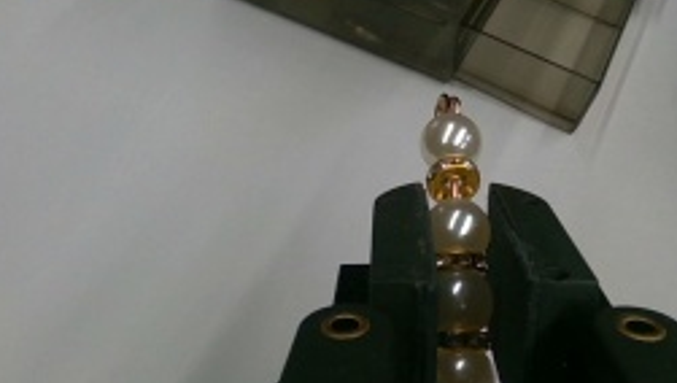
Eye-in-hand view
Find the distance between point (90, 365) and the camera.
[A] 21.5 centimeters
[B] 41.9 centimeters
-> A
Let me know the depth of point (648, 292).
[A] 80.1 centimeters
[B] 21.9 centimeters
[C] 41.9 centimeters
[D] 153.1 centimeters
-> B
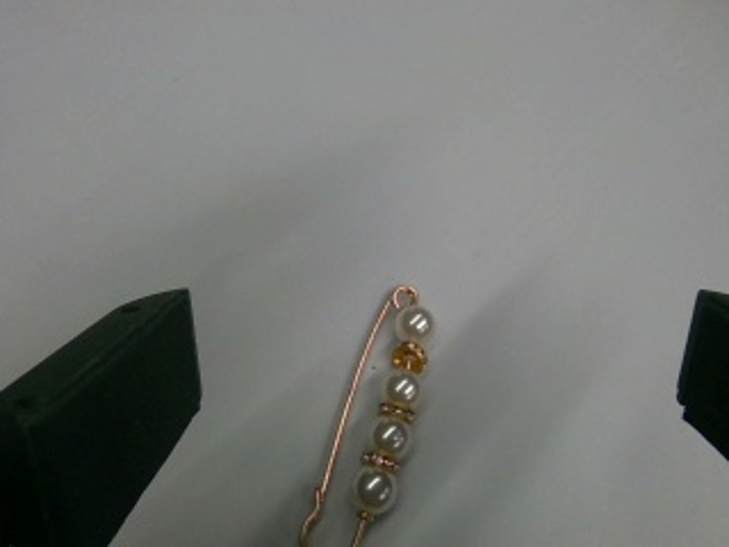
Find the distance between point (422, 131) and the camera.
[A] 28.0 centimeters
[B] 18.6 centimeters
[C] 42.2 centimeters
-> B
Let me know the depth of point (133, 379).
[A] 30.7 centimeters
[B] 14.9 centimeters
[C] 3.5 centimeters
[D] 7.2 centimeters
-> D
